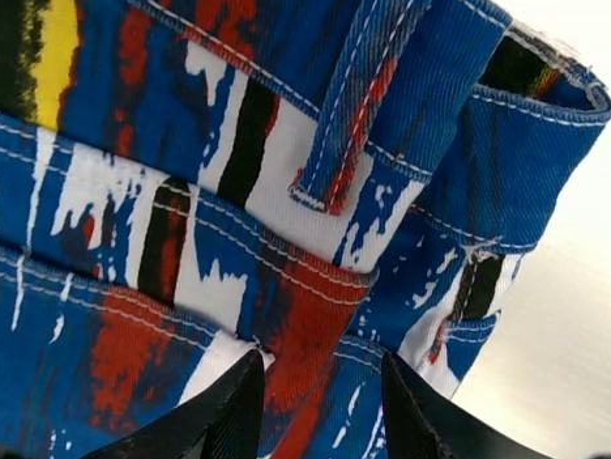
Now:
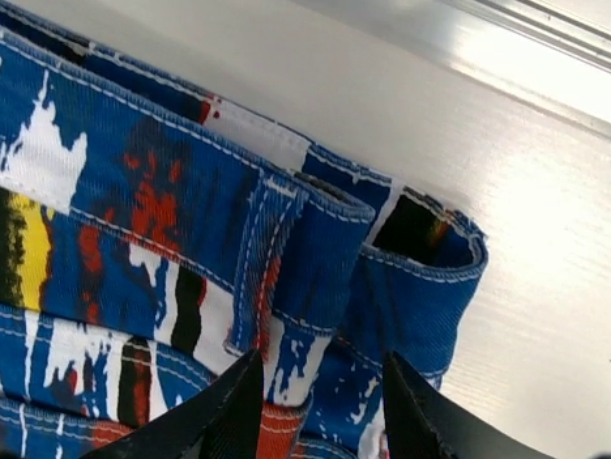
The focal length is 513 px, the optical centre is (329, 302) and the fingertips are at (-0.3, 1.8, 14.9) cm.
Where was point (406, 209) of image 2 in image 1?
[509, 54]
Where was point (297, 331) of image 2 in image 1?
[389, 171]
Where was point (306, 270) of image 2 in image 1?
[417, 87]
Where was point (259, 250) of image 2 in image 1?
[371, 48]
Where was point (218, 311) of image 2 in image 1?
[289, 145]
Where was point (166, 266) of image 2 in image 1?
[232, 77]
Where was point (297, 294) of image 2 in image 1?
[401, 118]
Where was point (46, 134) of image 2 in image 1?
out of view
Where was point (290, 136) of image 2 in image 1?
out of view
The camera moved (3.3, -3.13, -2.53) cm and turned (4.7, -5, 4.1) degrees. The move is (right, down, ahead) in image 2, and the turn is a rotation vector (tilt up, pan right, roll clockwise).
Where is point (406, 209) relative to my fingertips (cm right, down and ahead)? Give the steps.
Same point in image 1: (509, 54)
Lens distortion: small
With the camera's turn undone = (509, 54) rotated by (-4.7, 5, -4.1) degrees = (536, 83)
Shift in x = 536 - 406 = 130 px
Pixels from centre = 536 - 329 = 207 px
Depth = (focal length · move right - pixels from centre · move ahead) / shift = (513 · 3.3 - 207 · (-2.53)) / 130 = (1692.9 - (-523.71)) / 130 = 2216.61 / 130 = 17.1 cm
Right of the camera = (x - centre x) · depth / focal length = (406 - 329) · 17.1 / 513 = 2.6 cm
Down from the camera = (y - centre y) · depth / focal length = (209 - 302) · 17.1 / 513 = -3.1 cm
From the fingertips = (right, down, depth) - fingertips = (2.6, -3.1, 17.1) - (-0.3, 1.8, 14.9) = (2.9, -4.9, 2.2) cm
Is that point where the fingertips would close? no
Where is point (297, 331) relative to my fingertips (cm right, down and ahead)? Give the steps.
Same point in image 1: (389, 171)
Lens distortion: small
With the camera's turn undone = (389, 171) rotated by (-4.7, 5, -4.1) degrees = (425, 208)
Shift in x = 425 - 297 = 128 px
Pixels from centre = 425 - 329 = 96 px
Depth = (focal length · move right - pixels from centre · move ahead) / shift = (513 · 3.3 - 96 · (-2.53)) / 128 = (1692.9 - (-242.88)) / 128 = 1935.78 / 128 = 15.1 cm
Right of the camera = (x - centre x) · depth / focal length = (297 - 329) · 15.1 / 513 = -0.9 cm
Down from the camera = (y - centre y) · depth / focal length = (331 - 302) · 15.1 / 513 = 0.9 cm
From the fingertips = (right, down, depth) - fingertips = (-0.9, 0.9, 15.1) - (-0.3, 1.8, 14.9) = (-0.6, -0.9, 0.2) cm
Is that point where the fingertips would close? maybe
